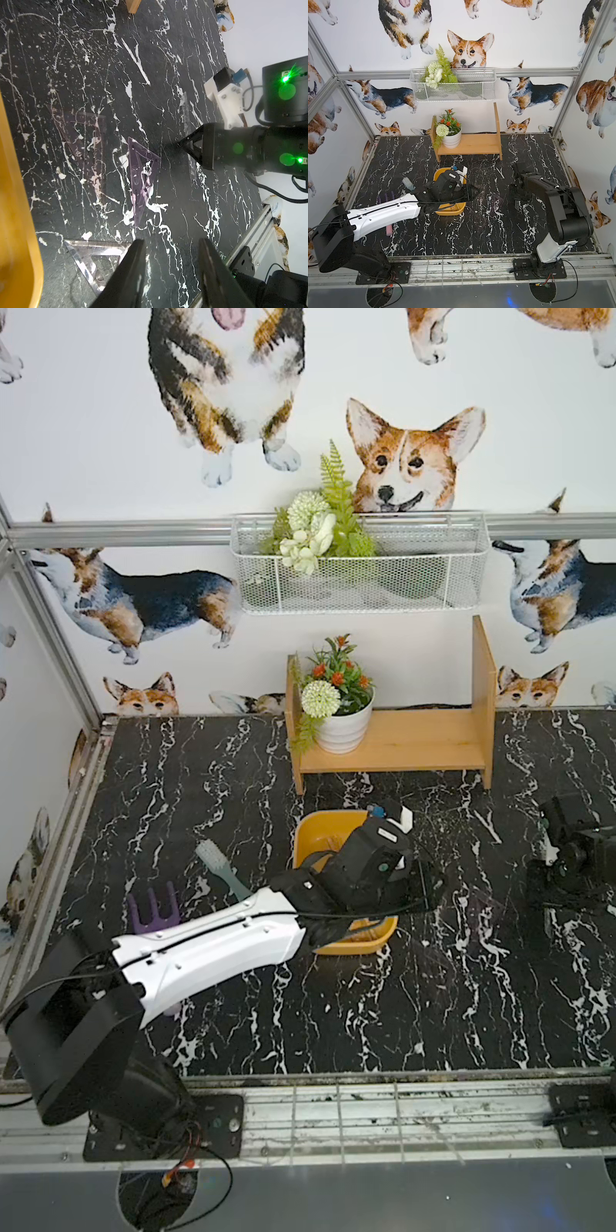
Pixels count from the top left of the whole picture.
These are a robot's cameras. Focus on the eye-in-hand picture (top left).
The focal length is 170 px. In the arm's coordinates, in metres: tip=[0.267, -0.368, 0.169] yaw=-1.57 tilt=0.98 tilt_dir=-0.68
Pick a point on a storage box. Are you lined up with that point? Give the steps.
Storage box: pixel (8, 159)
Where the gripper would land if it went straight down: (83, 219)
Gap right in the picture ≈ -0.075 m
Gap up in the picture ≈ 0.050 m
Picture right, in the arm's axes = (cos(yaw), sin(yaw)) = (cos(-1.57), sin(-1.57)) = (0.001, -1.000)
Picture up, in the arm's axes = (-sin(yaw), cos(yaw)) = (1.000, 0.001)
Move = gap right * picture right + gap up * picture up = -0.075 * (0.001, -1.000) + 0.050 * (1.000, 0.001) = (0.050, 0.075) m
New position = tip + move = (0.267, -0.368) + (0.050, 0.075) = (0.317, -0.293) m
Length of the move = sqrt(0.050^2 + 0.075^2) = 0.090 m
Lined up (within 0.02 m)? 0.090 >= 0.02, so no
